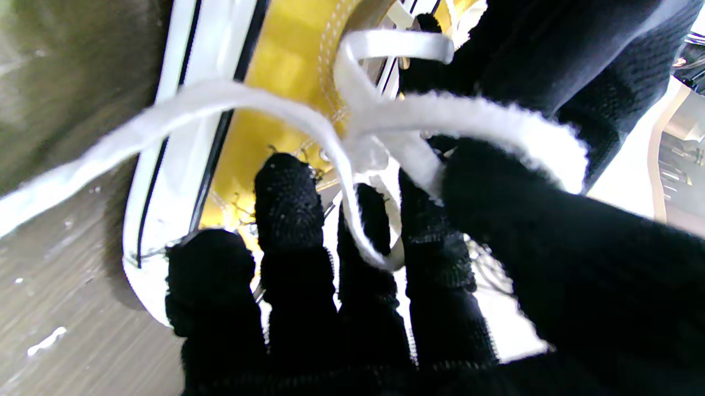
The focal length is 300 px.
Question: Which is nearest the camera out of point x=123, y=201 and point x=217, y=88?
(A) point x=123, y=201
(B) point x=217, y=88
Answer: (B)

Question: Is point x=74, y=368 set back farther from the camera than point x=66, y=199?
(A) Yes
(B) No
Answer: (A)

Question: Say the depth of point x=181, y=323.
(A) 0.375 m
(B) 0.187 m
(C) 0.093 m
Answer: (C)

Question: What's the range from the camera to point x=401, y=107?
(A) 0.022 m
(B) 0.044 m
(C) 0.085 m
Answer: (C)

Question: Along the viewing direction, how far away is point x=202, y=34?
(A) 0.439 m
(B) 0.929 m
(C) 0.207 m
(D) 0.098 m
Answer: (D)

